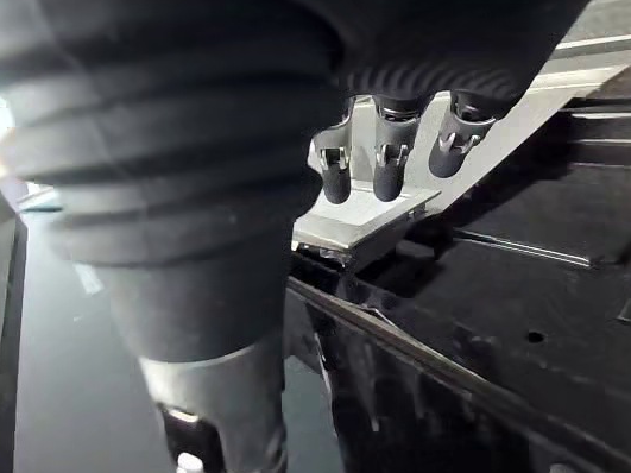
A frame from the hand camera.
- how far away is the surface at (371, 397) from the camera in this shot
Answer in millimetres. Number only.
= 128
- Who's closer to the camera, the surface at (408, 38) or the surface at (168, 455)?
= surface at (408, 38)
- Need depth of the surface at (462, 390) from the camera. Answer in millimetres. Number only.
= 104
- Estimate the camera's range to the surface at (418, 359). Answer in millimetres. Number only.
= 115
